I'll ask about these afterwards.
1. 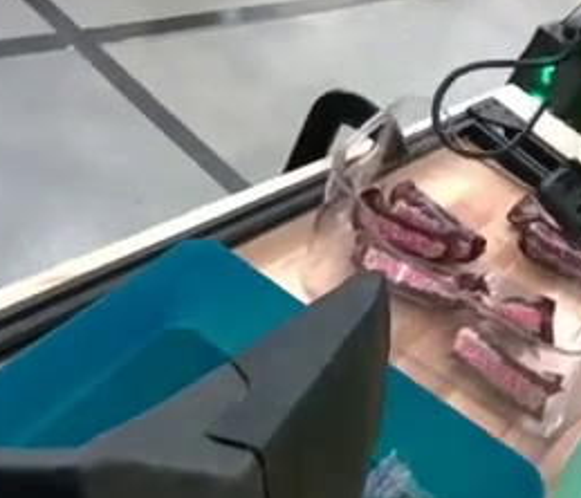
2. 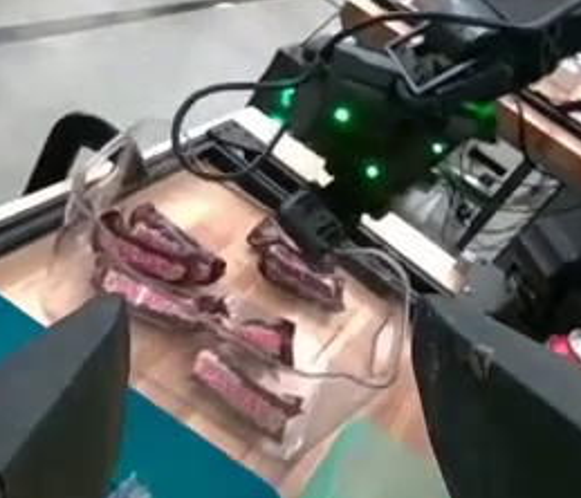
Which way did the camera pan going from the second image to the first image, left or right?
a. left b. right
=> a
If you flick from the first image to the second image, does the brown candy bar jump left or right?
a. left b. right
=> a
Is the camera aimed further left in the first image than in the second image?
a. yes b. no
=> a
